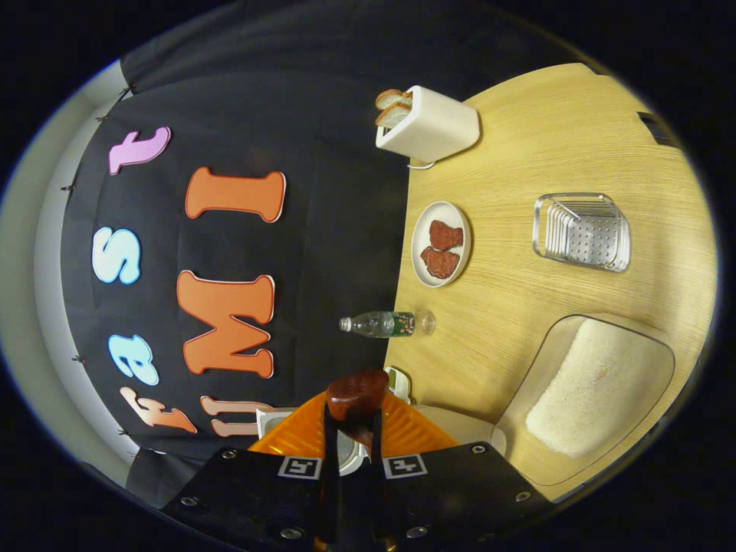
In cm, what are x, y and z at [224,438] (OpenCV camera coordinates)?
(-57.3, 75.6, 64.9)

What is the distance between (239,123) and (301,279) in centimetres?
58.2

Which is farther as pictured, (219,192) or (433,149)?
(219,192)

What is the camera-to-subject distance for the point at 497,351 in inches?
14.47

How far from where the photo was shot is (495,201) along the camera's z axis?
0.380m

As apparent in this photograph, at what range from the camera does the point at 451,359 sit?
0.483 meters

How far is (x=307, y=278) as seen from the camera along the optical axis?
66.7 cm

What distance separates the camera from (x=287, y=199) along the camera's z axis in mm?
611

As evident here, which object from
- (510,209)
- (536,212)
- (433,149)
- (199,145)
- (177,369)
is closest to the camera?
(536,212)

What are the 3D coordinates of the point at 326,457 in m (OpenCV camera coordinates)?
(-0.014, 0.079, 0.068)

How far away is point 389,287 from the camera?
2.485ft

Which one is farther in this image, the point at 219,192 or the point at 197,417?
the point at 197,417

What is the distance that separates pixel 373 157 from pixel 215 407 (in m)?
1.098

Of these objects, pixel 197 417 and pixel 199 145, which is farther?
pixel 197 417

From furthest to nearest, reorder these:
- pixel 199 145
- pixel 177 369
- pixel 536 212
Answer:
pixel 177 369 > pixel 199 145 > pixel 536 212

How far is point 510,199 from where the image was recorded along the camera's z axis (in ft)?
1.131

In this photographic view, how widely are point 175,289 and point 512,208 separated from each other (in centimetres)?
83.1

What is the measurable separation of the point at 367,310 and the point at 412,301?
15.4 cm

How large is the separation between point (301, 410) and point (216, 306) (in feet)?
2.020

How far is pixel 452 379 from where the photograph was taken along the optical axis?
1.531ft

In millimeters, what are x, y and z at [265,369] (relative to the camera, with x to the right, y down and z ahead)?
(-316, 331, 661)

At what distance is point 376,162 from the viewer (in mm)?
672

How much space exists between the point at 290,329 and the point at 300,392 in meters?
0.276
